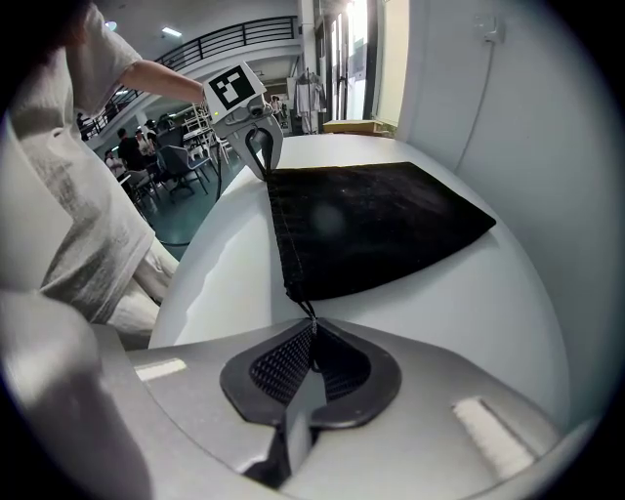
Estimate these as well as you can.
The range from the camera to the surface at column 354, row 127 is 58.8 cm.
Of the bag at pixel column 371, row 225 and the surface at column 416, row 177, the one nearer the lens is the bag at pixel column 371, row 225.
Seen from the camera, the surface at column 375, row 286 lies at a depth of 12.7 cm.
The nearer to the camera, of the surface at column 350, row 161 and the surface at column 331, row 115, is the surface at column 350, row 161.
The depth of the surface at column 186, row 159 is 139.5 cm.
Seen from the camera, the surface at column 210, row 169 lies at a depth of 253.1 cm.
Straight-line distance, the bag at pixel column 371, row 225 to the surface at column 350, row 161: 22.9 cm.
